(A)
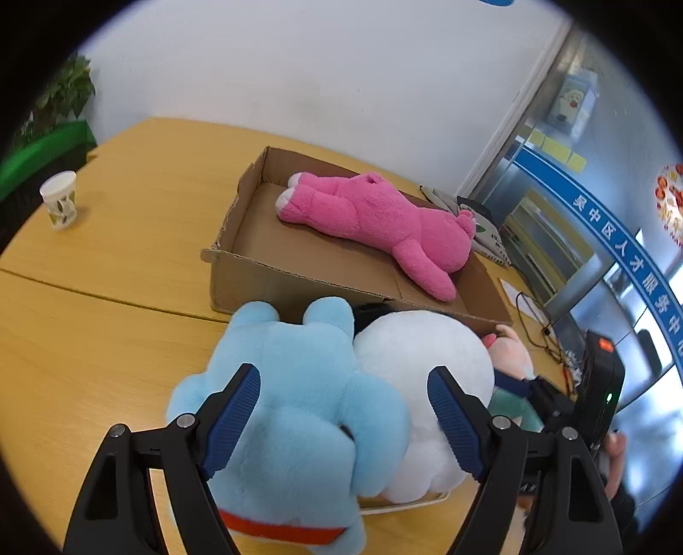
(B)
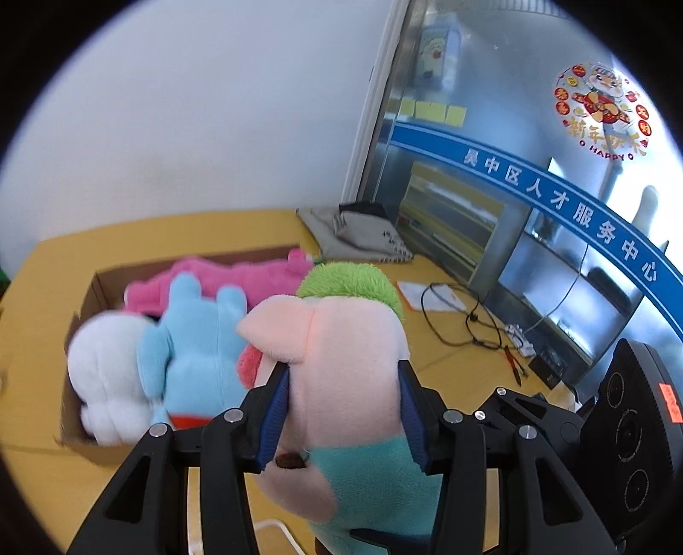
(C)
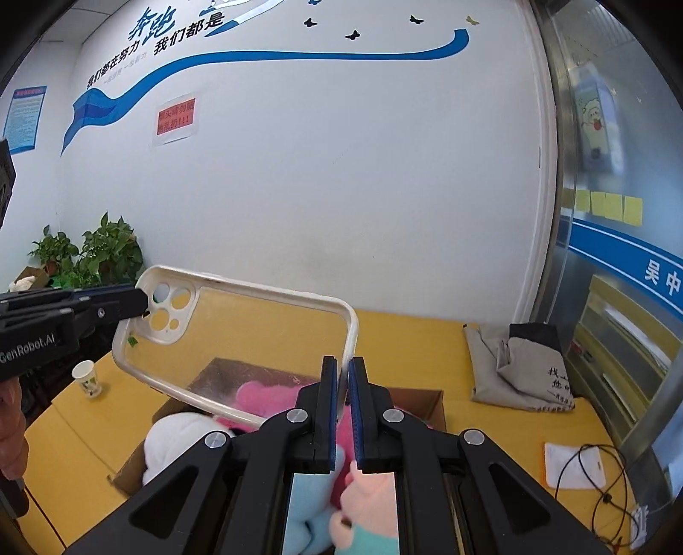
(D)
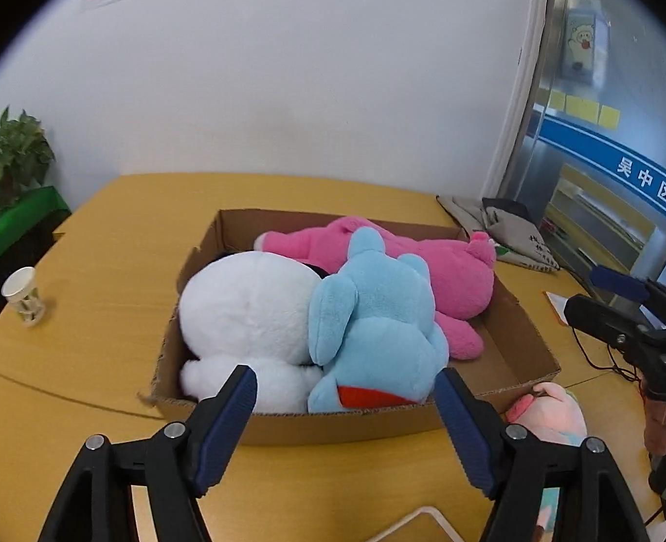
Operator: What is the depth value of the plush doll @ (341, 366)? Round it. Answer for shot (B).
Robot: 4 inches.
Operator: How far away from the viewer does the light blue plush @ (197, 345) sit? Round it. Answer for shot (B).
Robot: 9 inches.
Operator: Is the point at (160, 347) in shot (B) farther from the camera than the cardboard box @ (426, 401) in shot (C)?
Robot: Nope.
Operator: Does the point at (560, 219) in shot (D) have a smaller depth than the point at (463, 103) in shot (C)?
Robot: Nope.
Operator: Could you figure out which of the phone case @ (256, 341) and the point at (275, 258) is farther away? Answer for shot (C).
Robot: The point at (275, 258).
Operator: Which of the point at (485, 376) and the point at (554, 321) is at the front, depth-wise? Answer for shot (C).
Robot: The point at (485, 376).
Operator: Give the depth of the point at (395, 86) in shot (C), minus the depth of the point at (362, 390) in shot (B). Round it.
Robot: 19 inches.
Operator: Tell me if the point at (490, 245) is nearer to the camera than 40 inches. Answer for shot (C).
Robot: Yep.
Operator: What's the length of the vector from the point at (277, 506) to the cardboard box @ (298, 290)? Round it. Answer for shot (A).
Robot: 7 inches.
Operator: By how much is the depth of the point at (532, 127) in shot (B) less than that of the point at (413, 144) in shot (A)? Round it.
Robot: 15 inches.
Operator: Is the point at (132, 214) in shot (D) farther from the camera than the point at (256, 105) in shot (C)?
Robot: Nope.
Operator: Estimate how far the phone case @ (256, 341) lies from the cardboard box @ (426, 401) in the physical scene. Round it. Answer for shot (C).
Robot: 17 inches.
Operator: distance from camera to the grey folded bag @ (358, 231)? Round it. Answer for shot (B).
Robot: 29 inches.
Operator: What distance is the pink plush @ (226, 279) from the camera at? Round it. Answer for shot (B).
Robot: 15 inches.
